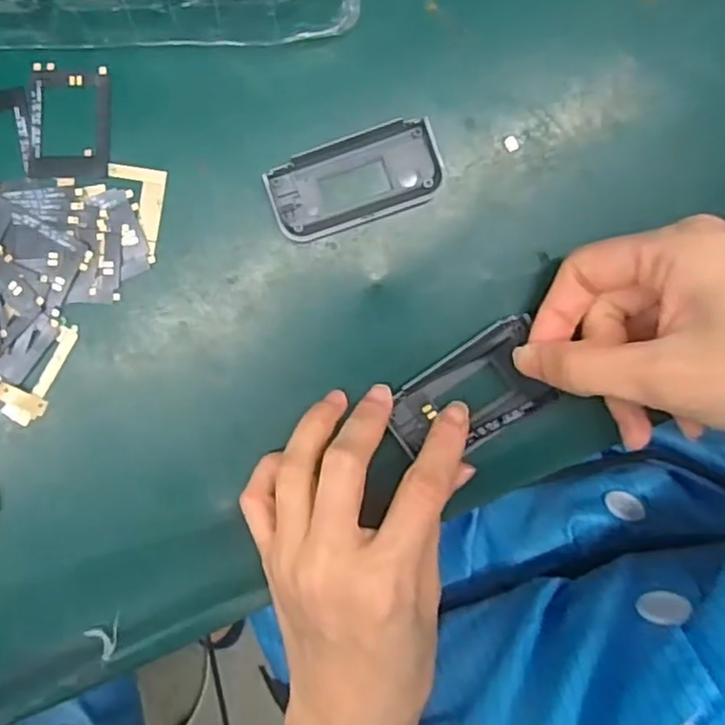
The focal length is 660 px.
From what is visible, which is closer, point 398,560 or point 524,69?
point 398,560

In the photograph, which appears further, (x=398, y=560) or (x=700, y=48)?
(x=700, y=48)

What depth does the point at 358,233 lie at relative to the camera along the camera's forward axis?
302 mm

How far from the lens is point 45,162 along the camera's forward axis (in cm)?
28.3

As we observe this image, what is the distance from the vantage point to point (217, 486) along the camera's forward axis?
0.308 m

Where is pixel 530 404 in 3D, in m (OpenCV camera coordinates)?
(0.067, 0.015, 0.307)

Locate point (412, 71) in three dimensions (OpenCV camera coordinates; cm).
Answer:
(2.1, -13.2, 29.7)

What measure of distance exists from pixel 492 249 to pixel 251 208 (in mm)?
109

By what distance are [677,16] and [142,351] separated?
27.8 centimetres

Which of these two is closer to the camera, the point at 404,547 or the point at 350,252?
the point at 404,547

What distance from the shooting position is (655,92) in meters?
0.309

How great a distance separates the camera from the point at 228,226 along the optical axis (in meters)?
0.297

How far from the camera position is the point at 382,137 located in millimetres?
295

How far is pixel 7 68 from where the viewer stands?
277mm

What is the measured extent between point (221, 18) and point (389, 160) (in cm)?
9.7

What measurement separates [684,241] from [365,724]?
0.216m

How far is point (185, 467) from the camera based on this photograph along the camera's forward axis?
0.305 metres

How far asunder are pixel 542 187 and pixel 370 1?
11.3 cm

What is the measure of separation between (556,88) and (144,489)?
0.853ft

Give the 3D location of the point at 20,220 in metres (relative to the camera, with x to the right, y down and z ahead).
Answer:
(-0.162, -0.067, 0.282)

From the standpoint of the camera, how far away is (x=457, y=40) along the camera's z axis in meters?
0.297
